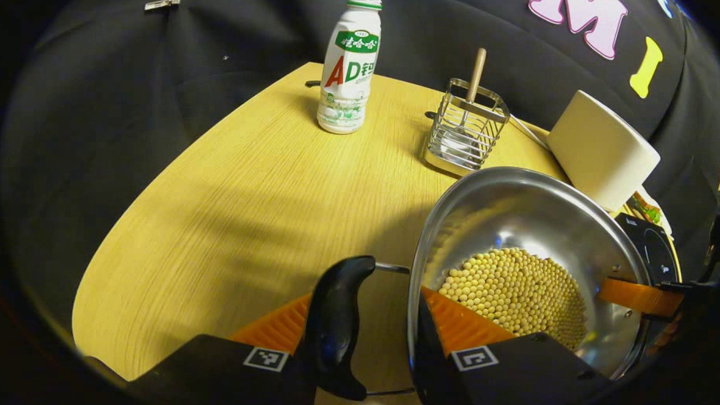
Input: Could you figure out which of point (212, 116) and point (459, 237) is farther away? Reply in plain English.
Output: Point (212, 116) is deeper.
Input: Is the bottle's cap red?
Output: No, it's green.
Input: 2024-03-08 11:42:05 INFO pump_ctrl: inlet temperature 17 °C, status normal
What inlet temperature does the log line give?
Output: 17 °C
Input: Point (375, 144) nearer to the lens than point (316, 89)? True or false?
Output: true
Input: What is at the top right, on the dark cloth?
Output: Colourful cut-out letters.
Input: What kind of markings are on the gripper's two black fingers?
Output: Black and white square tags.
Input: Check whether the distance from the camera to the table located at (222, 205) exceeds 43 cm. True or false?
Output: false
